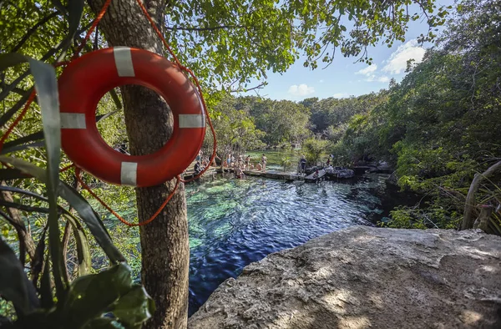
(1) how about the point at x=110, y=80, is it farther than 50 centimetres from the camera
Solution: Yes
(2) Please report the distance between the lens and the large green leaf at pixel x=52, y=157.
Solution: 84.7 centimetres
(3) What's the z-distance of the red and white life ring at pixel x=110, y=77 from the camera?
Solution: 118.2 centimetres
